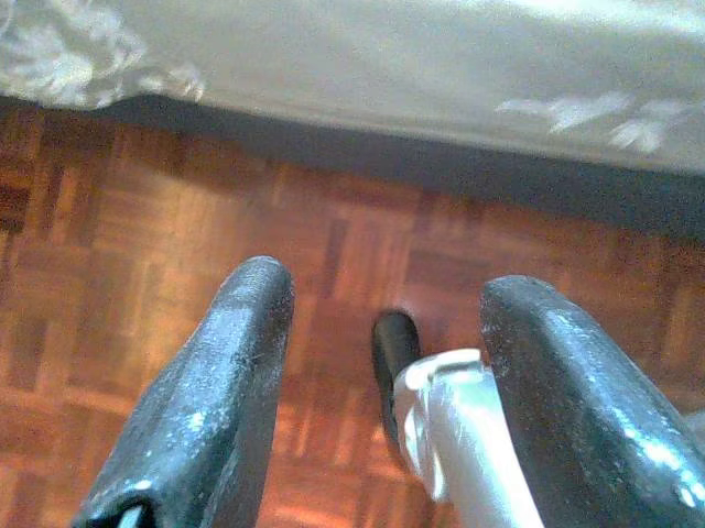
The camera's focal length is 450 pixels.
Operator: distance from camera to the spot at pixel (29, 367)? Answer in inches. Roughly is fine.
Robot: approx. 27 inches
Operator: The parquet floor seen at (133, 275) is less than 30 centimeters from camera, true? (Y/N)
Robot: N
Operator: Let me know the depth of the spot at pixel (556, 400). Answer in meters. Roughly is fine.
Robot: approx. 0.07 meters
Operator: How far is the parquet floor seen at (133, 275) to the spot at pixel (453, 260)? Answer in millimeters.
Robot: approx. 489 millimeters
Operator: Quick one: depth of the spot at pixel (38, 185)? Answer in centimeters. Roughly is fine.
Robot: approx. 68 centimeters
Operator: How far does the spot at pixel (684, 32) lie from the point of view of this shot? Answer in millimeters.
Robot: approx. 274 millimeters
